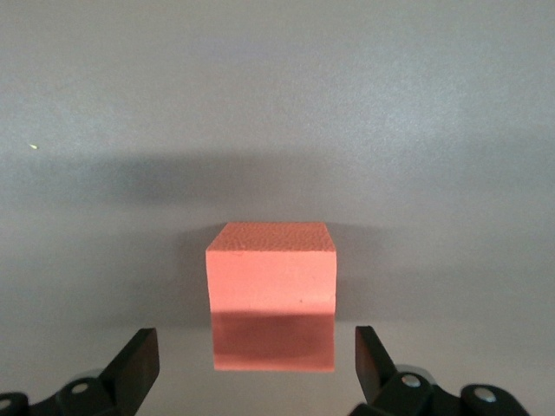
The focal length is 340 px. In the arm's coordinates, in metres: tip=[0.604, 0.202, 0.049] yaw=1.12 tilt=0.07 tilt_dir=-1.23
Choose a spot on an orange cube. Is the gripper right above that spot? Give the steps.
Orange cube: pixel (270, 295)
Where the gripper would land: (257, 331)
Offset right in the image ~ 0.007 m
Offset up in the image ~ 0.021 m
Image right, in the arm's axes = (cos(yaw), sin(yaw)) = (cos(1.12), sin(1.12)) = (0.436, 0.900)
Image up, in the arm's axes = (-sin(yaw), cos(yaw)) = (-0.900, 0.436)
Move = offset right * image right + offset up * image up = 0.007 * (0.436, 0.900) + 0.021 * (-0.900, 0.436) = (-0.016, 0.015) m
New position = tip + move = (0.604, 0.202) + (-0.016, 0.015) = (0.588, 0.217) m
Distance to move = sqrt((-0.016)**2 + 0.015**2) = 0.022 m
Lined up (within 0.02 m)? 0.022 >= 0.02, so no
